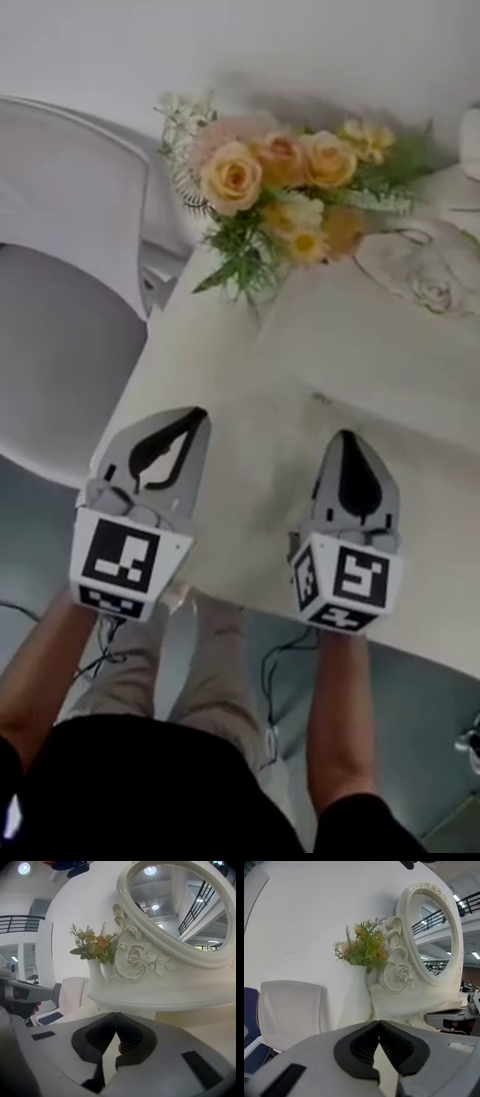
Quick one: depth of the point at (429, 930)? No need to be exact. Roughly 212 centimeters
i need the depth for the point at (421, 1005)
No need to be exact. Roughly 19 centimeters
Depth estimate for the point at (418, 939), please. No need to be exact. Roughly 270 centimeters
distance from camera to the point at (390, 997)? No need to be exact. Roughly 30 centimeters
